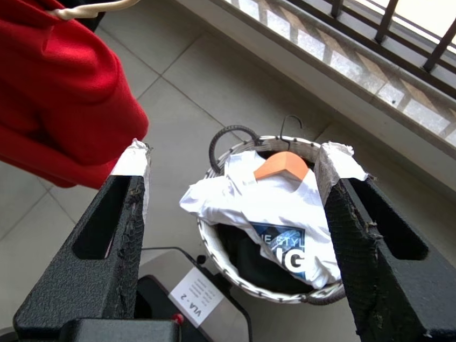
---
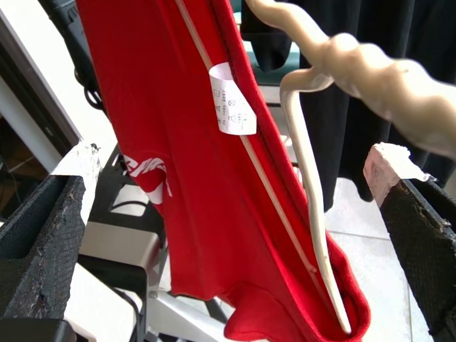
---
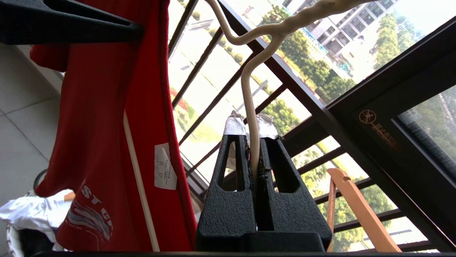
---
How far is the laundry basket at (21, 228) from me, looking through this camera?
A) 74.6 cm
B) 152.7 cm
A
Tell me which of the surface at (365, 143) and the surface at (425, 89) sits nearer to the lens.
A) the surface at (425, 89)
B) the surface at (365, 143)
A
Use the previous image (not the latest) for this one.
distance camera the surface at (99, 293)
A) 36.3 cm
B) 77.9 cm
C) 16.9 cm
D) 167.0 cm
A
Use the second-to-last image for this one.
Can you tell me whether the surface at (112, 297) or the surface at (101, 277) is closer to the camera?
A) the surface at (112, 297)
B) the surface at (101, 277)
A
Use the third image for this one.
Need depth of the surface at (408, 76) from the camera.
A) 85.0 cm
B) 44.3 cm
B
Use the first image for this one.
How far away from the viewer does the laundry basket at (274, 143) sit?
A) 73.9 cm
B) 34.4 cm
A
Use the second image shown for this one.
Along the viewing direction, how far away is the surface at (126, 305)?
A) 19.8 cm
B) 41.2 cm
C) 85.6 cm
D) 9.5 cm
B
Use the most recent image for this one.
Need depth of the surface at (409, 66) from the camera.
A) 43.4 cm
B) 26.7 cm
A
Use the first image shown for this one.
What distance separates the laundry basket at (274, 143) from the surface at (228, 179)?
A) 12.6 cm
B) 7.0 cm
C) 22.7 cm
A
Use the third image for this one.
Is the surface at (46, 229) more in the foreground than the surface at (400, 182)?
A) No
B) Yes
A
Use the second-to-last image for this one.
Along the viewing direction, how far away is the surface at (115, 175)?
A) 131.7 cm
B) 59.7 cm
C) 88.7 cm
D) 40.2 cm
B
